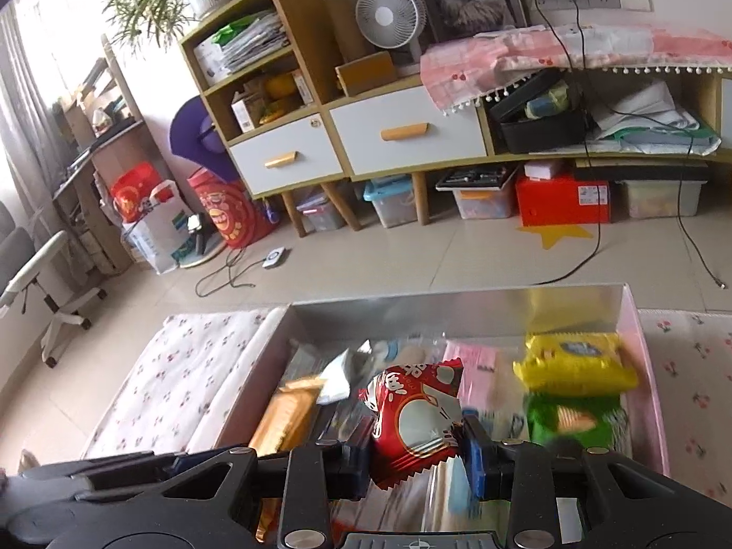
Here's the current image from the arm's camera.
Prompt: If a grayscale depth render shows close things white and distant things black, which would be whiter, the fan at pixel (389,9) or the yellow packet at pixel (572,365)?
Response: The yellow packet.

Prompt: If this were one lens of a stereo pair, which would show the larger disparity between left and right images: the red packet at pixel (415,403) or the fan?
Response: The red packet.

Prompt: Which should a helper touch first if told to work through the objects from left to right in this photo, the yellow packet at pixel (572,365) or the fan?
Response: The fan.

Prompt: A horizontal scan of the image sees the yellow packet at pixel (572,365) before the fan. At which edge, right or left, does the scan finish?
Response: Left.

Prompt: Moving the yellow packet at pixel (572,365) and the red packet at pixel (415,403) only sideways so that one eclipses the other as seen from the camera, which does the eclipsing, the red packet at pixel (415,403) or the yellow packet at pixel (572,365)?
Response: The red packet.

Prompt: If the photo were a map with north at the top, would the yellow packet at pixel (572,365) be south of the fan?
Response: Yes.

